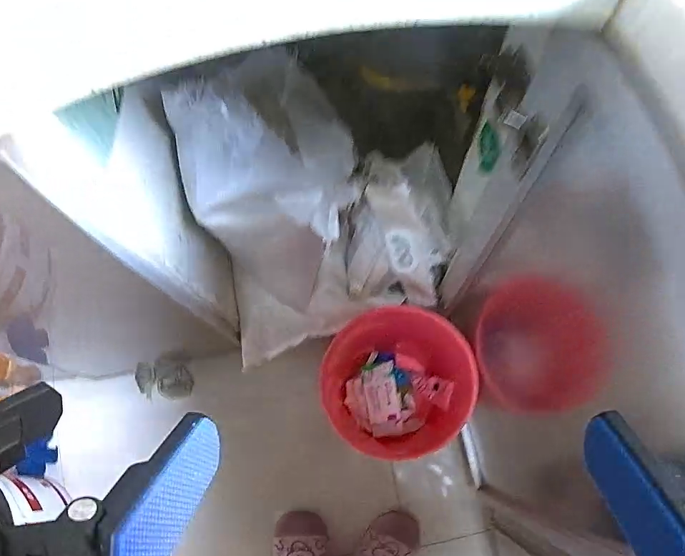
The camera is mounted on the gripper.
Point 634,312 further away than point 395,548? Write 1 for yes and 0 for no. 0
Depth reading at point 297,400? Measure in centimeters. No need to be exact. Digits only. 82
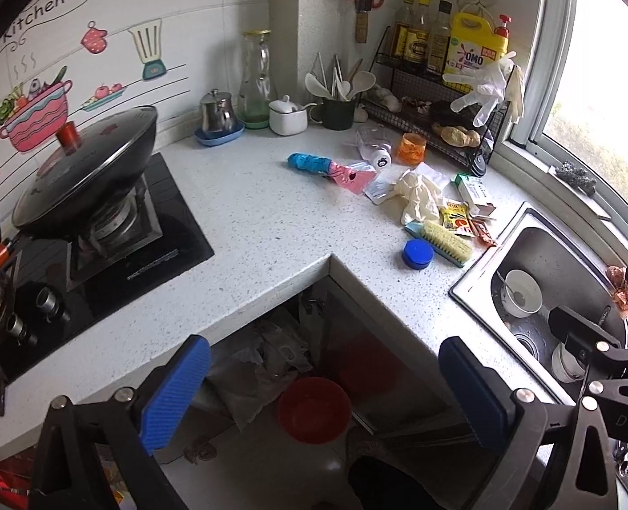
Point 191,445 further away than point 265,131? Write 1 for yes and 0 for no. 1
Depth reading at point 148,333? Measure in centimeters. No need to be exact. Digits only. 29
